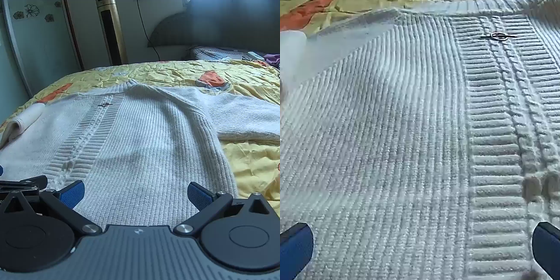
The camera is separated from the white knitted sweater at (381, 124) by 0.25 m.
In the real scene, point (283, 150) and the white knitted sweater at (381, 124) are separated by 0.08 m, point to point.
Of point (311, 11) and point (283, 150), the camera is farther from point (311, 11).
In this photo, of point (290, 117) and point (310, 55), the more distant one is point (310, 55).
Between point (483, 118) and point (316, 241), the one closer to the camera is point (316, 241).
